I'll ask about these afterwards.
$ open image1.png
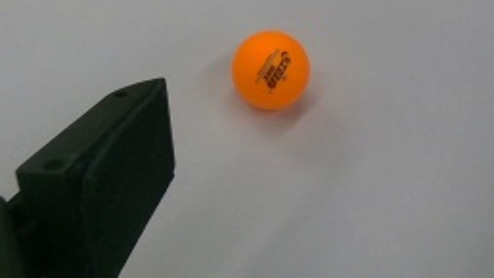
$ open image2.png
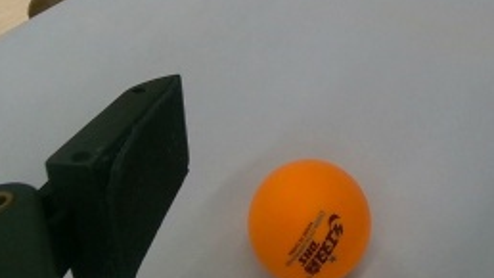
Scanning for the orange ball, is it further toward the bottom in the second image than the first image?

yes

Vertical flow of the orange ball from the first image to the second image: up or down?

down

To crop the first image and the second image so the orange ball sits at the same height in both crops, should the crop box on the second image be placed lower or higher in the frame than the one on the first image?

lower

